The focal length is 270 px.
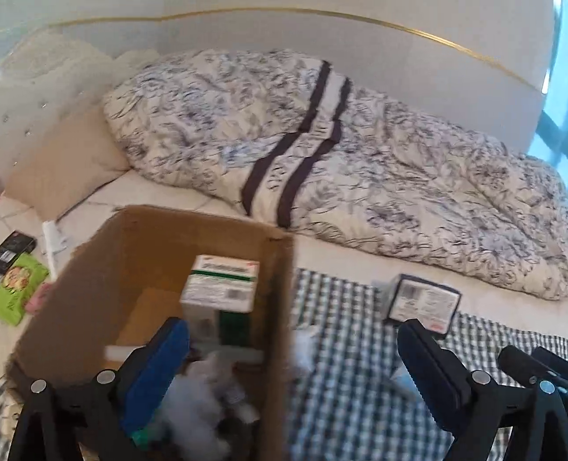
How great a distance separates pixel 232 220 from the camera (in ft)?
0.995

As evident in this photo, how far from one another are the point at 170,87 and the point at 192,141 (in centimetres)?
19.5

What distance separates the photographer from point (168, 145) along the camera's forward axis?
0.658m

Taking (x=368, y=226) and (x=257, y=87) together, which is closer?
(x=368, y=226)

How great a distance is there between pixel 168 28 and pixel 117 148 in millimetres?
1038

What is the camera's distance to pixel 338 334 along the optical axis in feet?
1.181

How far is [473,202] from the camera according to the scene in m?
0.609

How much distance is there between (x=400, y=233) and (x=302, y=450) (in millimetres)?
415

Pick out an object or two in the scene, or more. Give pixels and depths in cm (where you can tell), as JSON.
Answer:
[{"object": "beige pillow", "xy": [60, 163]}, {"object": "floral duvet", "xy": [347, 155], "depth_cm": 72.9}, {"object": "dark-edged labelled box", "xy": [422, 302], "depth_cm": 36.2}, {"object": "brown cardboard box", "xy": [272, 296]}, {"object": "green packet", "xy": [16, 287]}, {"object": "checked cloth", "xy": [347, 384], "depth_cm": 29.7}]

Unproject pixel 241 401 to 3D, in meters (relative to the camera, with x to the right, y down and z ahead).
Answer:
(-0.047, 0.181, 0.246)

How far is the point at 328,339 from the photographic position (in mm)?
354

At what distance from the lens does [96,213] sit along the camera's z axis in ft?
1.756

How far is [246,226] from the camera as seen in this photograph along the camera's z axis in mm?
304

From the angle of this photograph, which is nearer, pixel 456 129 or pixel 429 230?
pixel 429 230

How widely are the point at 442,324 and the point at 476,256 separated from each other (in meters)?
0.206

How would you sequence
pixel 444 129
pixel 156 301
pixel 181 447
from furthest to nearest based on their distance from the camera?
pixel 444 129 → pixel 156 301 → pixel 181 447

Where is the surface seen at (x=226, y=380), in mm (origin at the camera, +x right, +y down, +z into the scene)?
(-64, 162, 260)

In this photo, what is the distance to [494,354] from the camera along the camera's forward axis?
1.057 ft
